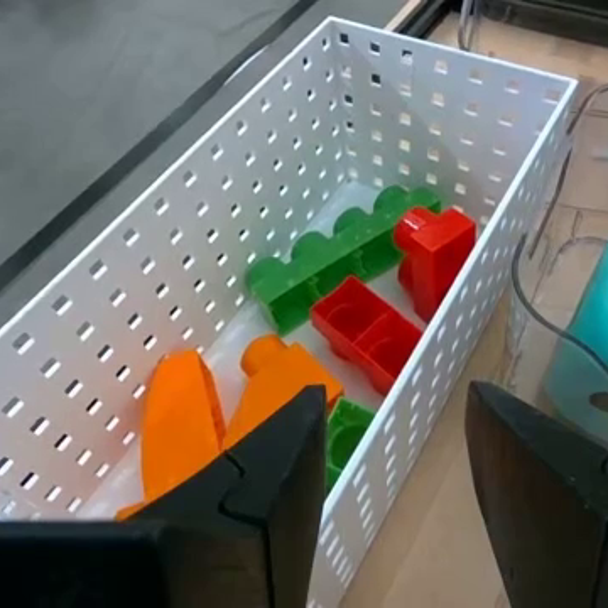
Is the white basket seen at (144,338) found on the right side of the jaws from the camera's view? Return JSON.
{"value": false}
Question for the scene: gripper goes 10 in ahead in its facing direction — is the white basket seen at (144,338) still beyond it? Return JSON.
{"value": false}
